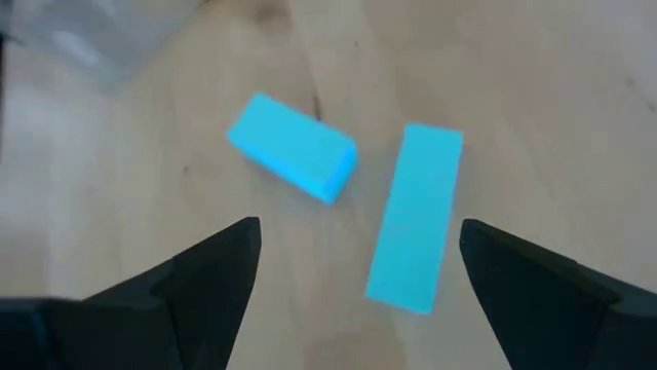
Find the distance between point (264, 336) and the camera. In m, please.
0.171 m.

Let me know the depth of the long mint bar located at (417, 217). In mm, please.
Estimated at 166 mm.

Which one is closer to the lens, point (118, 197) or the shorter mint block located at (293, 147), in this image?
That's the shorter mint block located at (293, 147).

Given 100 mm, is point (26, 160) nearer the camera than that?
No

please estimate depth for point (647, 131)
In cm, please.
The camera is 17.4 cm from point (647, 131).

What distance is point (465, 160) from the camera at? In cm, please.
Point (465, 160) sits about 18.5 cm away.

